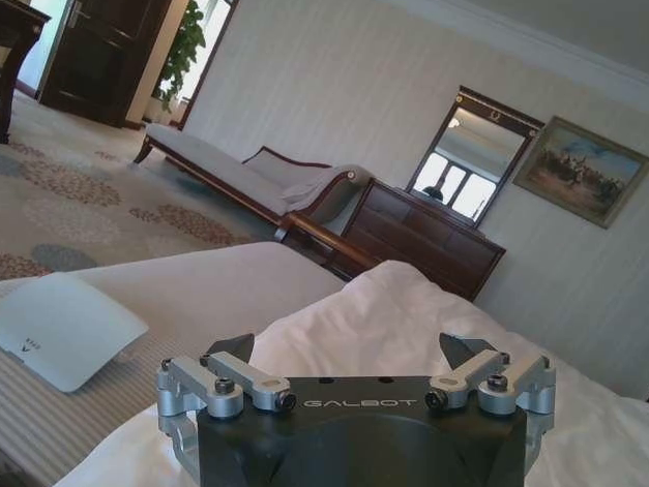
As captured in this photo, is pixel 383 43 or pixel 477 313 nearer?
pixel 477 313

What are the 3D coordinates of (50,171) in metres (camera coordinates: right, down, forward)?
(-1.604, -0.424, 2.385)

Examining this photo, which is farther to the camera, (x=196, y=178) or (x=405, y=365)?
(x=196, y=178)

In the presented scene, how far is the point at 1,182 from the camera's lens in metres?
1.961

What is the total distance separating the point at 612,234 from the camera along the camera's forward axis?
3.128 m

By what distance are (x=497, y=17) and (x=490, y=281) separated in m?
2.110

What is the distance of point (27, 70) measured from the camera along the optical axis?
3.618 meters

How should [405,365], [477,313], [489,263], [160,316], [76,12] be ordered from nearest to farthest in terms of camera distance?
[405,365] < [160,316] < [477,313] < [489,263] < [76,12]

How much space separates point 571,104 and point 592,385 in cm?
254.8

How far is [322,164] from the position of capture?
3685mm

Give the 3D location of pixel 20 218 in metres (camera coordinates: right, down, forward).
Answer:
(-1.315, -0.108, 1.759)

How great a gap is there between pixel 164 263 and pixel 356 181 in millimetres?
2123

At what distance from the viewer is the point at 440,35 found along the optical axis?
339.3 centimetres

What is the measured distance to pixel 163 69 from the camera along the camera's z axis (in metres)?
4.846

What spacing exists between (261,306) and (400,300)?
15.59 inches

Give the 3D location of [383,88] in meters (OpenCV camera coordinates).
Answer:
(0.514, -1.347, 3.552)

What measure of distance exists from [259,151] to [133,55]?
1683mm

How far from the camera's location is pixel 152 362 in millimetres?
685

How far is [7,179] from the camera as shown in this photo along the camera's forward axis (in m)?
2.025

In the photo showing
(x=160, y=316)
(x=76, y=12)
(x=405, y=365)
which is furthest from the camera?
(x=76, y=12)

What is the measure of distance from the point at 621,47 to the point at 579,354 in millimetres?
2285

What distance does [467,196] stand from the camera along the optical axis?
3.404 metres

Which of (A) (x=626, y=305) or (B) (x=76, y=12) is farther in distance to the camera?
(B) (x=76, y=12)
